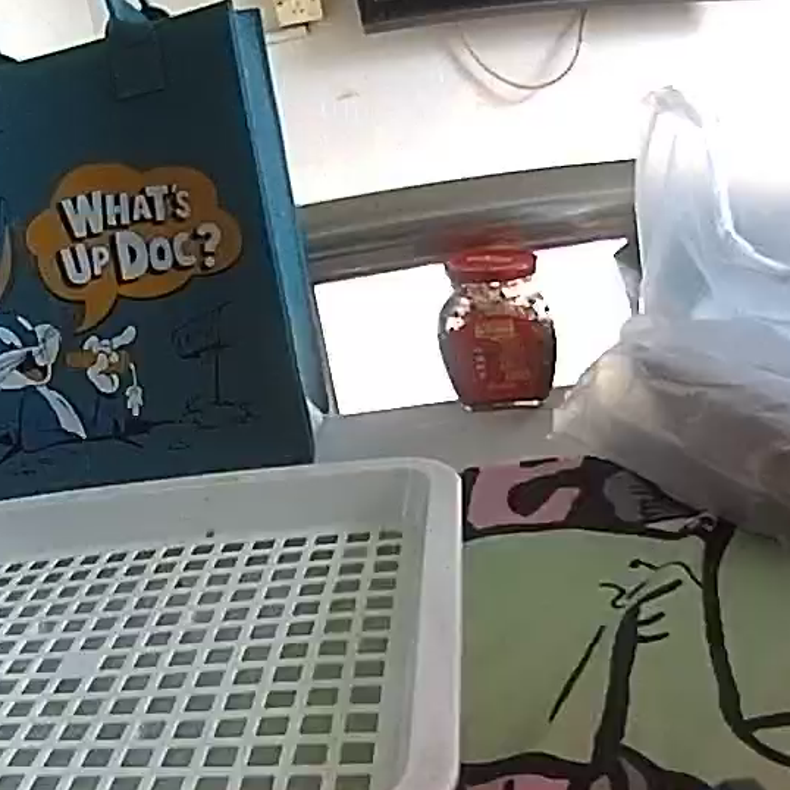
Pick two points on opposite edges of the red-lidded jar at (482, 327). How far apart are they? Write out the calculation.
True size ≈ 7.7 cm
Edges: (438, 327), (554, 327)
Apparent size = 554 - 438 = 116 px
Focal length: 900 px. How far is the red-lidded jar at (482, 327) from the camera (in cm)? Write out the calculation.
Distance = focal length · true size / apparent size = 900 · 7.7 / 116 = 59.7 cm
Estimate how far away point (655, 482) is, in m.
0.438
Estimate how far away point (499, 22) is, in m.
1.428
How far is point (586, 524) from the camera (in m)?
0.424
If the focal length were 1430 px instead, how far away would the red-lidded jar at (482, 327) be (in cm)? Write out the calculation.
Distance = focal length · true size / apparent size = 1430 · 7.7 / 116 = 94.9 cm
